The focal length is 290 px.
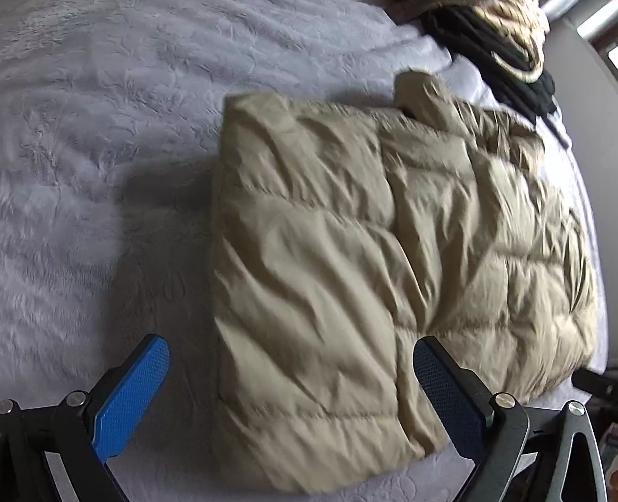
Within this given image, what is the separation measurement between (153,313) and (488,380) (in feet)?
0.782

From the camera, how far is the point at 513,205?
0.191 metres

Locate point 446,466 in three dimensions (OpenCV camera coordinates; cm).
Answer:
(13.0, 19.5, 19.3)

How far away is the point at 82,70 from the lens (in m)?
0.205

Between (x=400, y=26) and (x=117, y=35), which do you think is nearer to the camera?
(x=117, y=35)

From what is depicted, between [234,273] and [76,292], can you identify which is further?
[76,292]

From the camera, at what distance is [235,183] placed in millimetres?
139

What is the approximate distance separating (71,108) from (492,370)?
0.427 meters

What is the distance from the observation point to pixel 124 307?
0.176 m

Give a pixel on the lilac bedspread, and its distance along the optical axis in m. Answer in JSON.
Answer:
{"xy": [48, 165], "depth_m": 0.178}

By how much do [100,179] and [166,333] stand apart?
140mm

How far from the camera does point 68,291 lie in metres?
0.161

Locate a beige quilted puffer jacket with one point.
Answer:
(381, 260)

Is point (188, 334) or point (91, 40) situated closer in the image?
point (188, 334)

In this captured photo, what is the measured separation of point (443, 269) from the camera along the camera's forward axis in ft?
0.549

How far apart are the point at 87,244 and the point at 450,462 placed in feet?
1.190

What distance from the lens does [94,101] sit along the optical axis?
0.672ft

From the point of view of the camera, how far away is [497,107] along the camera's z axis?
0.441 m

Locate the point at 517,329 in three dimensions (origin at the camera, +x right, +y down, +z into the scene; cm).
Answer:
(15.9, 5.9, 17.6)
